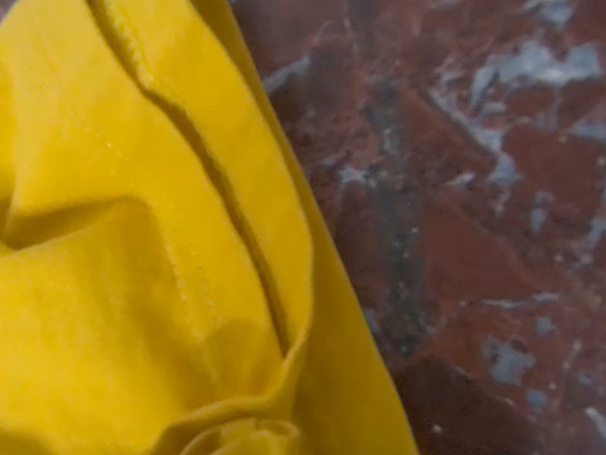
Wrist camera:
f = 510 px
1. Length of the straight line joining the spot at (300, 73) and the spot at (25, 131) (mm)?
69 mm.
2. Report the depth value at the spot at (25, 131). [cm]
12.4 cm.
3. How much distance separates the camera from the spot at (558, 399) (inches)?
3.9 in.
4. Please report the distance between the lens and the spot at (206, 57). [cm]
11.5 cm.
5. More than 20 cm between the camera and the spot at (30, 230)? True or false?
False.
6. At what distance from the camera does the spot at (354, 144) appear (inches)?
4.4 in.
